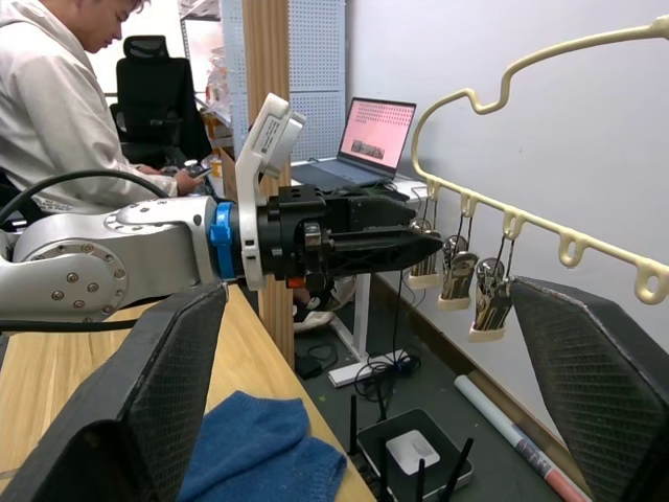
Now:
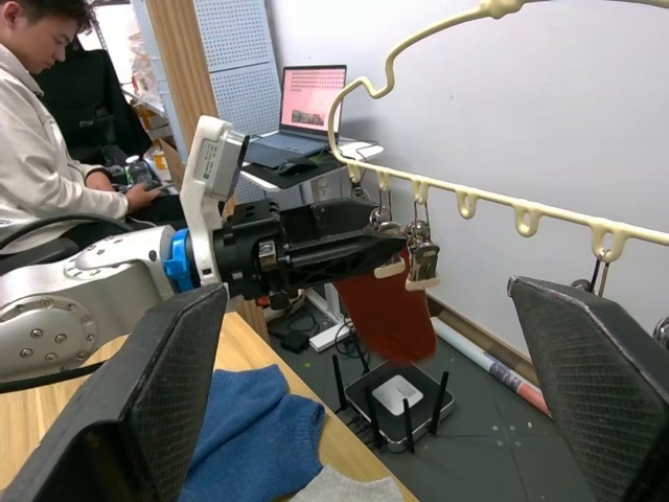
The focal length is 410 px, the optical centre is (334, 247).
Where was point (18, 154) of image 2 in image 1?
[84, 139]
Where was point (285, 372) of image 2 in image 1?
[309, 409]
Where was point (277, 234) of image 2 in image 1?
moved
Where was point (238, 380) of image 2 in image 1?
[258, 408]
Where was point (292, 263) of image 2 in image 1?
moved
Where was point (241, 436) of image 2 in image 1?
[251, 473]
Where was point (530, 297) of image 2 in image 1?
on the gripper
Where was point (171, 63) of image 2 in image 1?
[252, 70]
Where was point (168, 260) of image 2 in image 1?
moved
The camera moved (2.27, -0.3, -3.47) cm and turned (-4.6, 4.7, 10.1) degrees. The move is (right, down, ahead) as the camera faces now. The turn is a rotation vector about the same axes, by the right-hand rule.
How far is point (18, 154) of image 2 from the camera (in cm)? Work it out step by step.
Match in image 1: (84, 139)
Lens distortion: small
Without the rotation = (84, 139) rotated by (4.6, -4.7, -10.1) degrees = (10, 148)
Parallax in x = 10 - 18 = -8 px, too small to triangulate
Depth ≈ 89.0 cm
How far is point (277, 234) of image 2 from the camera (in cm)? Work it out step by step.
Match in image 1: it moved, so can't triangulate
Depth ≈ 23.7 cm
